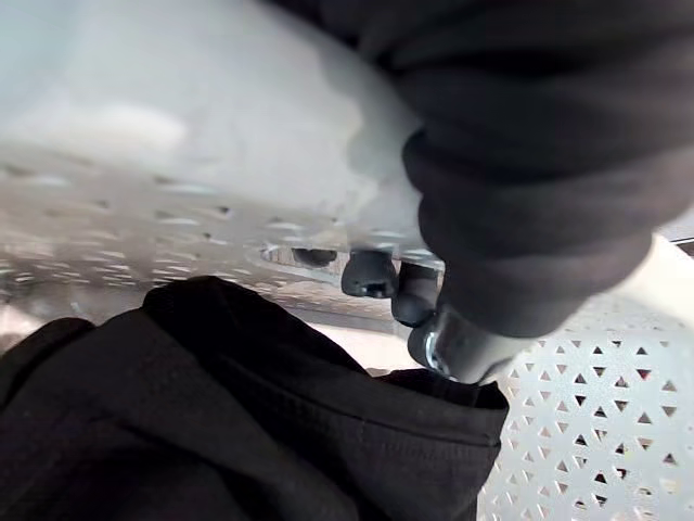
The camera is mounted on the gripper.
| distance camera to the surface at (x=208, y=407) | 0.082 meters |
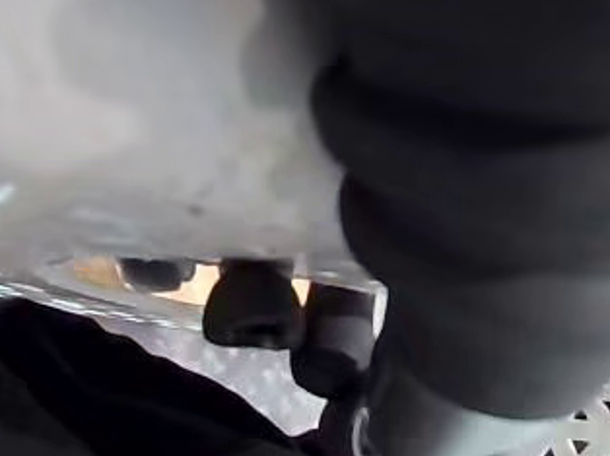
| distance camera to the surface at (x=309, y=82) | 0.068 meters |
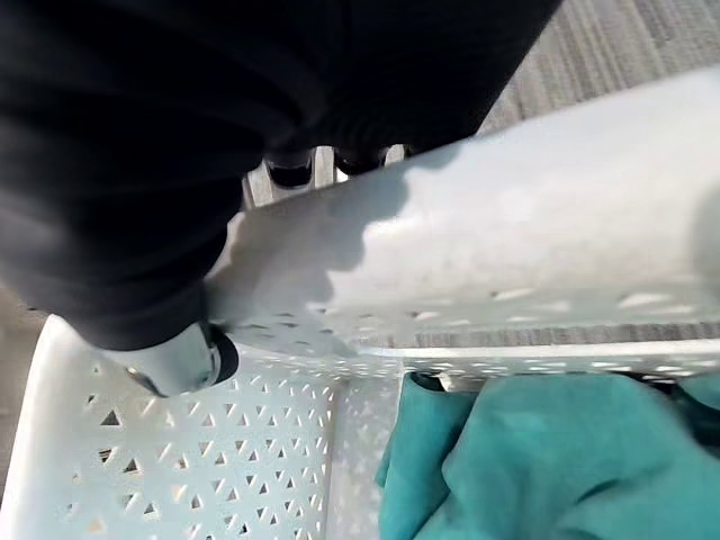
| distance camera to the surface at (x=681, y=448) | 0.122 meters |
